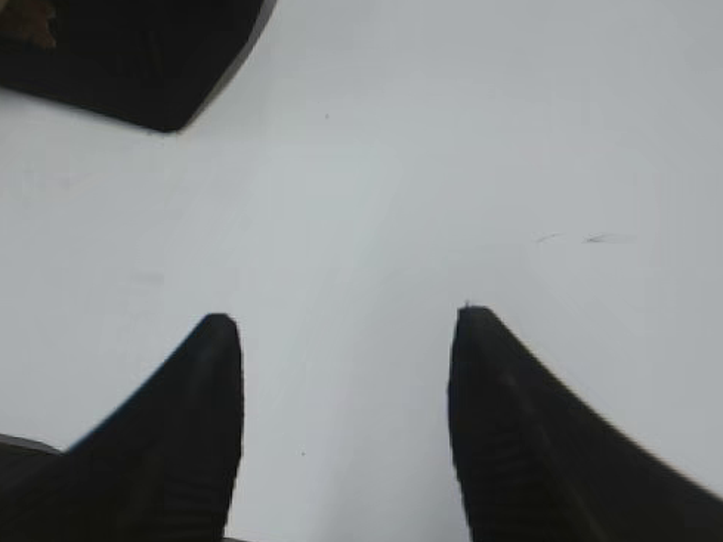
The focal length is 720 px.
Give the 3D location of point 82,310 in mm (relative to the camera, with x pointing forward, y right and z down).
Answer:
(332, -127, 18)

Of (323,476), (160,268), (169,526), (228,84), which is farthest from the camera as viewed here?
(228,84)

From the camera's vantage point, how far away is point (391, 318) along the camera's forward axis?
1.087 feet

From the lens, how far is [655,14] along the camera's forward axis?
43.6cm

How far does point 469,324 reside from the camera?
0.375 feet

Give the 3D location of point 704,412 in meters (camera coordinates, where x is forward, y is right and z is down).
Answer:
(0.312, 0.143, 0.059)

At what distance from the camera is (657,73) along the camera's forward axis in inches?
16.16

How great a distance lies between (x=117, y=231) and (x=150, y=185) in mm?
30

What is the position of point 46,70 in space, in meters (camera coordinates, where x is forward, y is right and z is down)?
(0.376, -0.166, -0.106)

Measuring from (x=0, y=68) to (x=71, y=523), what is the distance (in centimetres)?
38.6

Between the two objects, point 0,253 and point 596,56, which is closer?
point 0,253

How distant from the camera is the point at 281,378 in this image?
317 mm

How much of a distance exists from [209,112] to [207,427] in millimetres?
322

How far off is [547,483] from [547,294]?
0.271 metres

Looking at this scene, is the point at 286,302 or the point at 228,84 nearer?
the point at 286,302

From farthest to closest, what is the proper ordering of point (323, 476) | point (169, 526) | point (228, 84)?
point (228, 84) > point (323, 476) > point (169, 526)

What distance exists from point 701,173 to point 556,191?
0.252 feet

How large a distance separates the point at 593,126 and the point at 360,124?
126 millimetres

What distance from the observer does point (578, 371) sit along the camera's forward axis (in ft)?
1.050

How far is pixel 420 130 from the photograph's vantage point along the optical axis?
1.271ft

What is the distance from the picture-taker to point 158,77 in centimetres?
36.1

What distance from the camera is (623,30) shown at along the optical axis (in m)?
0.429
